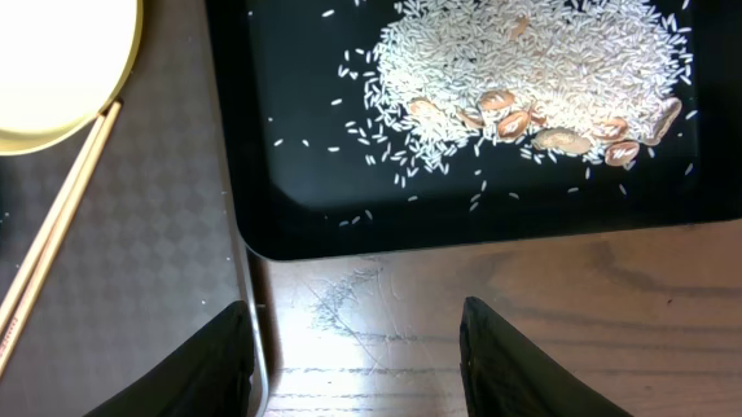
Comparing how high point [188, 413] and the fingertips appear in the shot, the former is lower.
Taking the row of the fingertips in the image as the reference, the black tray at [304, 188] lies above it.
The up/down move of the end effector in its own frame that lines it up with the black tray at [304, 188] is 4.1 centimeters down.
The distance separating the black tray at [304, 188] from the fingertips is 17.2 centimeters.
